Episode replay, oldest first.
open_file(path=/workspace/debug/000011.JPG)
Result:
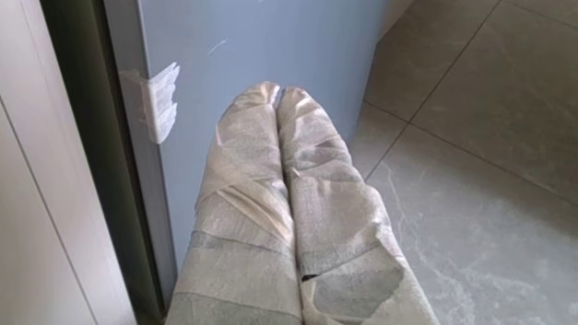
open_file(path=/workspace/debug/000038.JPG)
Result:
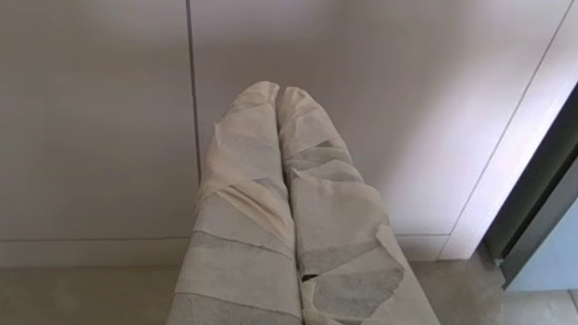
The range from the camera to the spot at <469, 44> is 0.8 m.
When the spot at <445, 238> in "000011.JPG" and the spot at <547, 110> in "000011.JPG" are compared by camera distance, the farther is the spot at <547, 110> in "000011.JPG".
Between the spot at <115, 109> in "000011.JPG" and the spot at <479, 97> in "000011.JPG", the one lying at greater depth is the spot at <479, 97> in "000011.JPG".
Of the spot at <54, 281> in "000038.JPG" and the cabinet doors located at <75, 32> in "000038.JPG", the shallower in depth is the cabinet doors located at <75, 32> in "000038.JPG".
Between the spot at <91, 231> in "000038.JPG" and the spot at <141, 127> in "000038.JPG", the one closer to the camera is the spot at <141, 127> in "000038.JPG".
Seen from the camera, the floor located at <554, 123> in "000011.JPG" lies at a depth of 1.5 m.
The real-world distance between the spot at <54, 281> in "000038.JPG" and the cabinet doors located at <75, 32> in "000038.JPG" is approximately 0.6 m.
